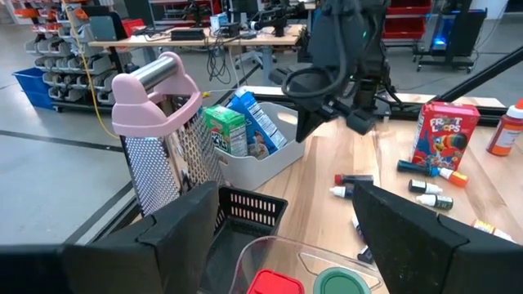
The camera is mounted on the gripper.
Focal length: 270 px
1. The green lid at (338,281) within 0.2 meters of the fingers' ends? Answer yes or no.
Yes
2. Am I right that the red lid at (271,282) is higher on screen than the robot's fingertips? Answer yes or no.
No
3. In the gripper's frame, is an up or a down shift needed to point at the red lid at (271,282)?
Down
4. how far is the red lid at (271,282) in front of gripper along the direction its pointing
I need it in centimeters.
Approx. 9.0 centimeters
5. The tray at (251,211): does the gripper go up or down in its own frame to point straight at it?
Down
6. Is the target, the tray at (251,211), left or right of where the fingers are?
Left
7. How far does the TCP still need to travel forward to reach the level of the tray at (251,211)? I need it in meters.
Approx. 0.251 meters
